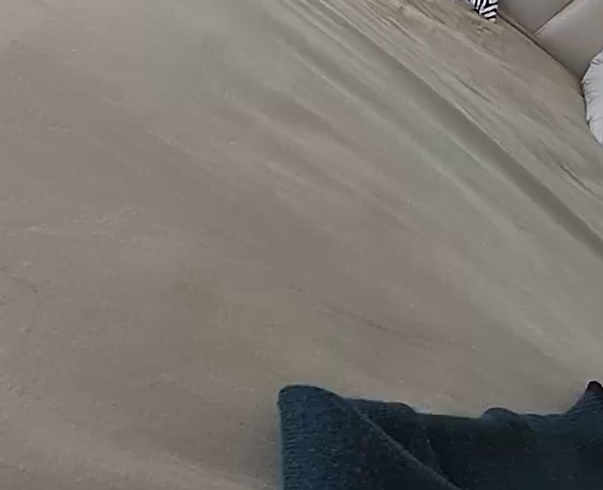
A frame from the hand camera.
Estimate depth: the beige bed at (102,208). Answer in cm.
16.6 centimetres
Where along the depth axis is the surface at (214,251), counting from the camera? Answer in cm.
18.3 centimetres
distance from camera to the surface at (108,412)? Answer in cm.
12.3 centimetres
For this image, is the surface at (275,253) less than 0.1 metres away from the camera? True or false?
false
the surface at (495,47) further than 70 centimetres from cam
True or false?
true
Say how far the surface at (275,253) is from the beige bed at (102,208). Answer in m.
0.066 metres
